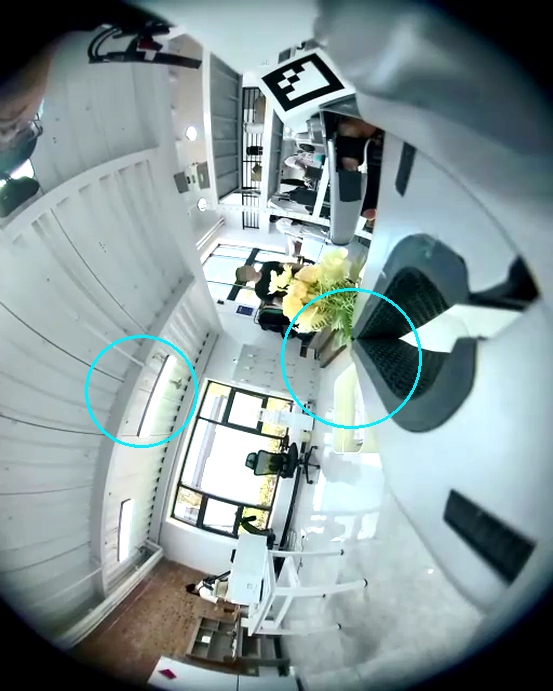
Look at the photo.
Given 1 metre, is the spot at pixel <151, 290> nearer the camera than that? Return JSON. {"result": false}
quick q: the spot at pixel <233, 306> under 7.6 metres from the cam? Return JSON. {"result": true}
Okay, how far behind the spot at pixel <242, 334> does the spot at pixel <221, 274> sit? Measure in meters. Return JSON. {"result_m": 1.17}
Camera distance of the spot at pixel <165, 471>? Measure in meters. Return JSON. {"result_m": 2.46}
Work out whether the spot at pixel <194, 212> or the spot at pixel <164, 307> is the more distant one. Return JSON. {"result": "spot at pixel <194, 212>"}
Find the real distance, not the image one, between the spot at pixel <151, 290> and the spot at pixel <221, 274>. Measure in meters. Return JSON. {"result_m": 3.95}
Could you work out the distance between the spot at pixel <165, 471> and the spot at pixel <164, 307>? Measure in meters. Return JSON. {"result_m": 3.25}
